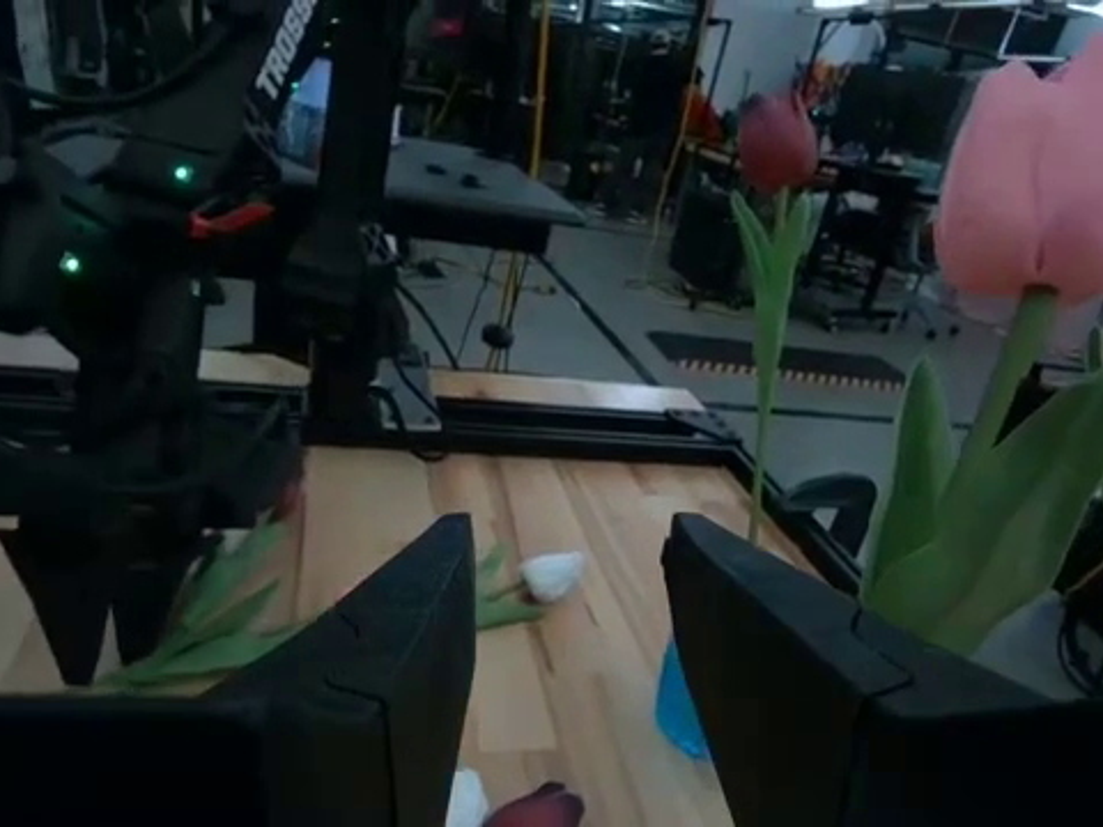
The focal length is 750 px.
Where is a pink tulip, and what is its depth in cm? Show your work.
Pixel: (1060, 175)
Edge pixels: (1045, 285), (1073, 57)
Span in pixels = √((1073 - 1045)² + (285 - 57)²) = 230 px
Actual span ≈ 4.0 cm
Depth = focal length × actual span / span in pixels = 750 × 4.0 / 230 = 13.0 cm
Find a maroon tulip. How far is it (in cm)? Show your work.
Pixel: (773, 141)
Edge pixels: (774, 98), (780, 190)
Span in pixels = √((780 - 774)² + (190 - 98)²) = 92 px
Actual span ≈ 4.3 cm
Depth = focal length × actual span / span in pixels = 750 × 4.3 / 92 = 35.1 cm
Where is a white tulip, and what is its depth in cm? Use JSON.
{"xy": [550, 570], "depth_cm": 47.1}
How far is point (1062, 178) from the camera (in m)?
0.121
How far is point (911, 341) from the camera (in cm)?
443.0
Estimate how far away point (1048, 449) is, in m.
0.111
